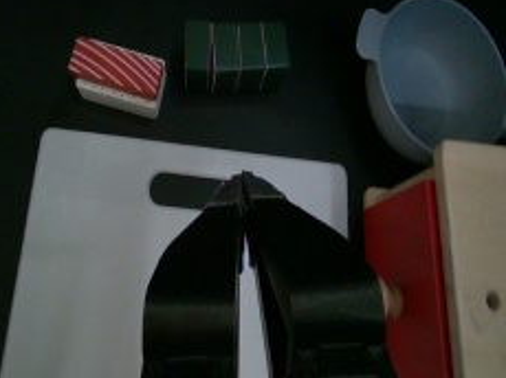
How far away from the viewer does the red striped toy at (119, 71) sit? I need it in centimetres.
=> 30.3 cm
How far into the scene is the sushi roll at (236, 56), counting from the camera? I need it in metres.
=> 0.310 m
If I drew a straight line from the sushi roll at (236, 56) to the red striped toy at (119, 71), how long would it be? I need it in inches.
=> 4.1 in
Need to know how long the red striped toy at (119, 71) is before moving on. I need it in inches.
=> 3.4 in
